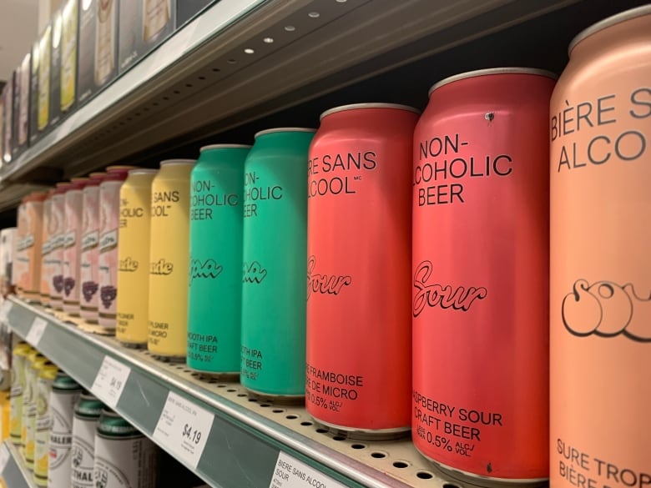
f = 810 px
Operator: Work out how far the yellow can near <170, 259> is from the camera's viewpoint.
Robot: The depth is 559 mm.
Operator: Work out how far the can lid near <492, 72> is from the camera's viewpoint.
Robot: The depth is 355 mm.
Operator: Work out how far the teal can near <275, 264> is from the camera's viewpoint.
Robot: The depth is 451 mm.
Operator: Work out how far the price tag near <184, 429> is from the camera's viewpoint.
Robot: The depth is 475 mm.
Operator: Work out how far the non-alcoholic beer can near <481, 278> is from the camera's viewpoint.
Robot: The depth is 346 mm.
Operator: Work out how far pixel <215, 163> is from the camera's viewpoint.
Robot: The depth is 513 mm.
